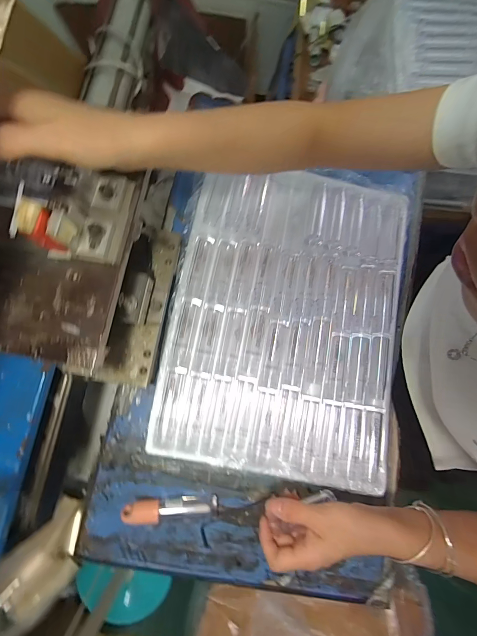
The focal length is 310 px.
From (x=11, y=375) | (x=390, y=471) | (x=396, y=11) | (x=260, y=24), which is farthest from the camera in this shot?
(x=260, y=24)

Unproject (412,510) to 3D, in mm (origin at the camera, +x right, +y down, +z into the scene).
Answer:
(184, 203, 323)

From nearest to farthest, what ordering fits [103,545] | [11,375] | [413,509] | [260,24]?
[11,375] → [413,509] → [103,545] → [260,24]

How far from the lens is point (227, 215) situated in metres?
0.422

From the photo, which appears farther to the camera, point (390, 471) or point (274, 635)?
point (274, 635)

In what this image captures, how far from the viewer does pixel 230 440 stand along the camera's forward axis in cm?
37.4

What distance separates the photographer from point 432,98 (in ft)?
0.836

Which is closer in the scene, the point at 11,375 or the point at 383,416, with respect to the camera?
the point at 11,375

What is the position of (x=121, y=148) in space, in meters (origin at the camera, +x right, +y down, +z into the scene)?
(-0.088, -0.127, 0.230)

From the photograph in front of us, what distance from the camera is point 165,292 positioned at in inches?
15.30

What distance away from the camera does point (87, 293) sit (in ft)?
0.886

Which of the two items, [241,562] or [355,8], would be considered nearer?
[241,562]

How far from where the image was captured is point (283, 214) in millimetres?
443

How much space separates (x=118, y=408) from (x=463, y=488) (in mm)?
506

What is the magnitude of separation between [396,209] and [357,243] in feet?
0.274

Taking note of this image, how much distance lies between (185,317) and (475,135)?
1.083 feet

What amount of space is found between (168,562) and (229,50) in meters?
0.995

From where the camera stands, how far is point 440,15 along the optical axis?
0.530 meters

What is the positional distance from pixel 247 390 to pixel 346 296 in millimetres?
182

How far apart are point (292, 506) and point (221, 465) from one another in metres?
0.095

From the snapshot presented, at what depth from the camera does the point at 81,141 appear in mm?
216

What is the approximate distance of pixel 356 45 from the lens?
0.583m

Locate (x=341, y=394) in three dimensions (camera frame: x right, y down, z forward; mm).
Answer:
(132, 98, 394)
